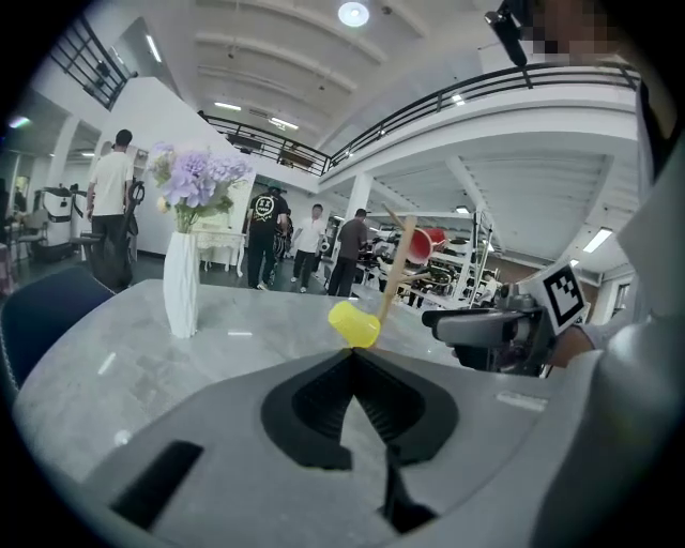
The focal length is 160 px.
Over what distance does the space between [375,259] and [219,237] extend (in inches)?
94.70

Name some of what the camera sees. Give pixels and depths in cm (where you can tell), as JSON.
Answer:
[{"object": "yellow cup", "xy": [353, 324], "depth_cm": 26.8}, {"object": "vase", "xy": [180, 284]}]

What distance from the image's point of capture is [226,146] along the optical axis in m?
2.164

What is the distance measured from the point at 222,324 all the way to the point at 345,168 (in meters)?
3.764

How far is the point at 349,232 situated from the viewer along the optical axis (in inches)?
91.89

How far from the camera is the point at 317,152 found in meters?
4.312

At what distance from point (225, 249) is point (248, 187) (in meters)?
1.269

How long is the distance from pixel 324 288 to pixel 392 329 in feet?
9.303

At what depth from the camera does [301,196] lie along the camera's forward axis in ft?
16.050

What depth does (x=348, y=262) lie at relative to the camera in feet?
7.925

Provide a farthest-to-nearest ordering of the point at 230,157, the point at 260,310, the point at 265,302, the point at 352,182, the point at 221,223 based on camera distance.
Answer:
the point at 352,182, the point at 221,223, the point at 265,302, the point at 260,310, the point at 230,157

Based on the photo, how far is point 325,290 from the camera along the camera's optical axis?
3.226 metres

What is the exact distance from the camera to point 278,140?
153.63 inches

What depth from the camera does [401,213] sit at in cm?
203.4

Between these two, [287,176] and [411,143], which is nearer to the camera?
[411,143]

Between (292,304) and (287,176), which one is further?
(287,176)

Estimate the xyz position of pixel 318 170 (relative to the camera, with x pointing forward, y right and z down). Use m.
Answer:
(4.365, -0.852, -2.994)

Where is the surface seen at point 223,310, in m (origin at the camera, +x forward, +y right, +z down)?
(0.388, -0.352, 0.116)
